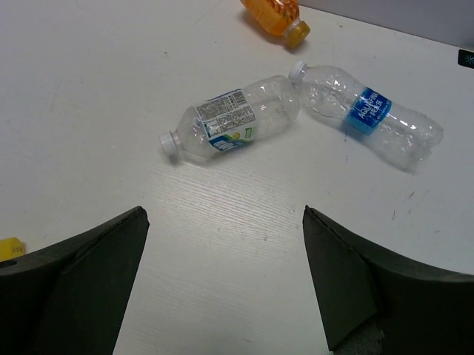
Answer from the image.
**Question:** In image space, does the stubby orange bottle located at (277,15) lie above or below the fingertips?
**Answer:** Above

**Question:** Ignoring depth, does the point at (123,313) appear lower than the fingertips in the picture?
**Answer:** Yes

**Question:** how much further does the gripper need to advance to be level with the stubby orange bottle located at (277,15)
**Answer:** 0.393 meters

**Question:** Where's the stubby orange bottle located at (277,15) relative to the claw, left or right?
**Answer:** Right

